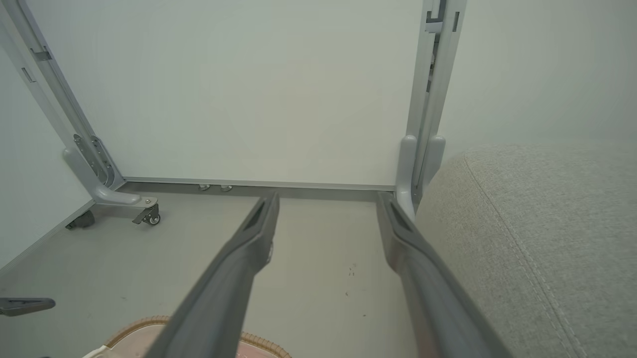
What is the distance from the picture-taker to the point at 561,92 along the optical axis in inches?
19.97

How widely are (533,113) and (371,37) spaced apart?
16.15 inches

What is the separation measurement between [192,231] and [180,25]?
543 mm

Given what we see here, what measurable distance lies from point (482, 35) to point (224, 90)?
1.949 ft

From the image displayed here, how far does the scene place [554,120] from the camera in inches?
21.27

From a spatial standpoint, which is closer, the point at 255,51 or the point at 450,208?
the point at 450,208

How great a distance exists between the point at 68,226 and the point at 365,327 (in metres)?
0.96

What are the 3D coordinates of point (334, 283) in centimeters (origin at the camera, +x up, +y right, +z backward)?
(-23.9, 4.0, -54.9)

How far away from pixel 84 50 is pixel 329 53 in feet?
2.12

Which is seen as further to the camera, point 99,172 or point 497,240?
point 99,172

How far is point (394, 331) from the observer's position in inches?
17.98

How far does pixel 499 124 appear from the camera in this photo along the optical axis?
0.57 m

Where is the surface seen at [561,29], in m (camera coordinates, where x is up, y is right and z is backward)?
(0.292, 0.478, -0.448)

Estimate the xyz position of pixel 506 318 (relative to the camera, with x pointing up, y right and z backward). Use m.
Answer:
(-0.112, 0.151, -0.188)

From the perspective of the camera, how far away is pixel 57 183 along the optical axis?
0.64 meters

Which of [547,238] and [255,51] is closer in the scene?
[547,238]

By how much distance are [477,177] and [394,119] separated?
0.33 metres

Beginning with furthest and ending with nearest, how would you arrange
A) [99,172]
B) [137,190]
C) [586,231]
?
1. [137,190]
2. [99,172]
3. [586,231]

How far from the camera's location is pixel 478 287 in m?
0.22

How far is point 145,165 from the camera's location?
81.2cm

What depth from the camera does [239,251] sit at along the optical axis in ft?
0.26

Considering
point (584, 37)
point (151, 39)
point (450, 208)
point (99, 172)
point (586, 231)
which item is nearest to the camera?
point (586, 231)

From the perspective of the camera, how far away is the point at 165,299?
546 millimetres
